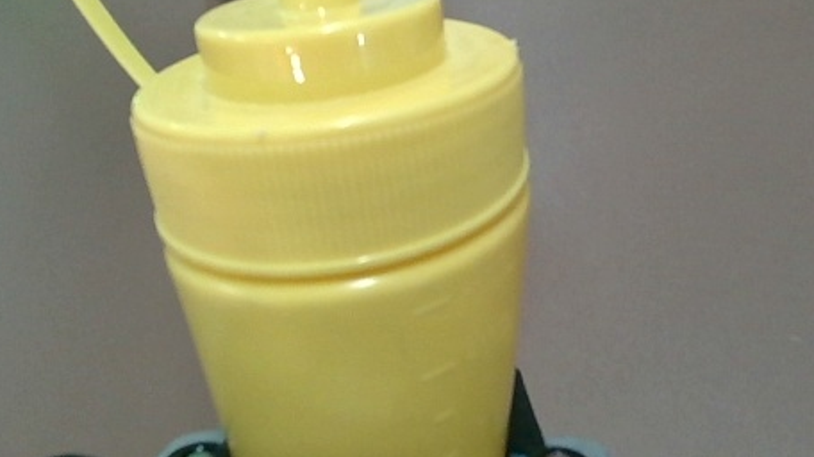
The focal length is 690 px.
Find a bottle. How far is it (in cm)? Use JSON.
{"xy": [334, 156], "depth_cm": 8.0}
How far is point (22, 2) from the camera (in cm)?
61.6
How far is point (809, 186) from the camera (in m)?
0.340
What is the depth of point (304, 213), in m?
0.081
